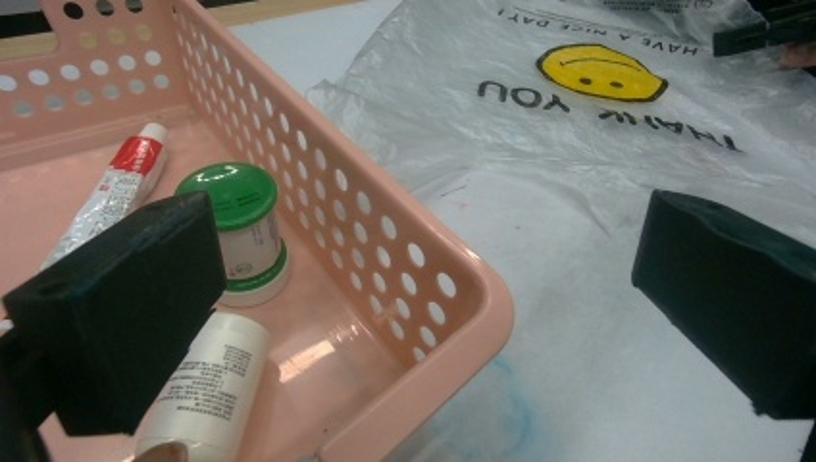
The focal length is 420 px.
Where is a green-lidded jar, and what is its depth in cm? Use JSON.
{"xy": [239, 185], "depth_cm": 17.2}
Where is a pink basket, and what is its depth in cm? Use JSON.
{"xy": [385, 320], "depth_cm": 17.7}
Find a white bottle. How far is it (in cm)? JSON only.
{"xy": [199, 412], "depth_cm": 13.4}
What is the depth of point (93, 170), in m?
0.244
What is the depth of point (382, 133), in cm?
29.9
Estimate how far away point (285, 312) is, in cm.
19.5
